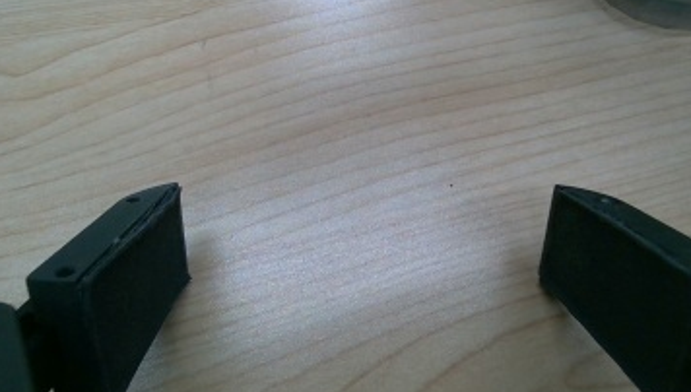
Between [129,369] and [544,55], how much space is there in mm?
139

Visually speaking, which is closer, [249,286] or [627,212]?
[627,212]

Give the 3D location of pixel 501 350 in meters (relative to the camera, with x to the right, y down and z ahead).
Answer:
(0.034, 0.034, 0.095)

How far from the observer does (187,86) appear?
123 mm

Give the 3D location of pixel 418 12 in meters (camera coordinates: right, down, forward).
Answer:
(0.024, -0.061, 0.140)

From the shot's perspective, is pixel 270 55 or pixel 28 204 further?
pixel 270 55

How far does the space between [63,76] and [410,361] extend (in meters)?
0.127

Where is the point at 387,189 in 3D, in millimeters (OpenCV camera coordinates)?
(11, -2, 111)

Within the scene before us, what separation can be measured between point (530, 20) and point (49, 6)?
0.162 metres

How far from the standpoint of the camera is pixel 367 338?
0.095 meters

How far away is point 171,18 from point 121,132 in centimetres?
4.6

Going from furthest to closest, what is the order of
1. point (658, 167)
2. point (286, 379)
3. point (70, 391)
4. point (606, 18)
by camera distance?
1. point (606, 18)
2. point (658, 167)
3. point (286, 379)
4. point (70, 391)

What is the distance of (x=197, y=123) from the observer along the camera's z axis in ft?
0.386

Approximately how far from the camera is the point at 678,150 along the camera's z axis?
0.120 m

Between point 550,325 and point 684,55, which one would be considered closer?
point 550,325

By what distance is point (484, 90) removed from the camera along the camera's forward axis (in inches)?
4.98

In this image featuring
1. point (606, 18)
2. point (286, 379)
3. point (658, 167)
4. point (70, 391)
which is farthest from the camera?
point (606, 18)

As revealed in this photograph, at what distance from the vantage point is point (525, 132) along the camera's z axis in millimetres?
120

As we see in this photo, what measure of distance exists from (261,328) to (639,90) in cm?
12.9

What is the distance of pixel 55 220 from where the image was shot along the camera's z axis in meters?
0.103

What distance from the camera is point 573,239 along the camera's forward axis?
0.078 meters

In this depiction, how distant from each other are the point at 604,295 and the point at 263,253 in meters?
0.070

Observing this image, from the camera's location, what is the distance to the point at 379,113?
12.1cm
